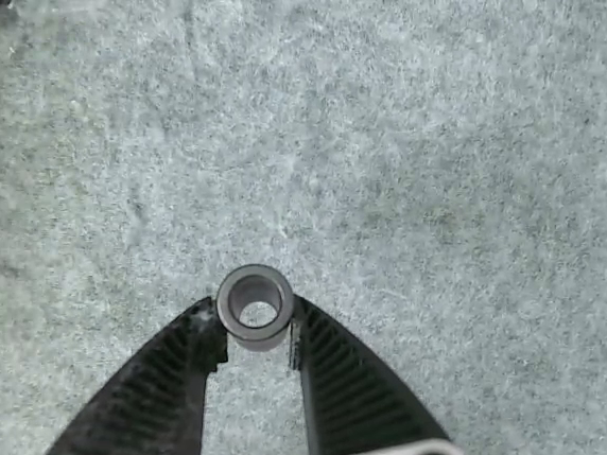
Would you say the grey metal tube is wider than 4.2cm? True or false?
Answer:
false
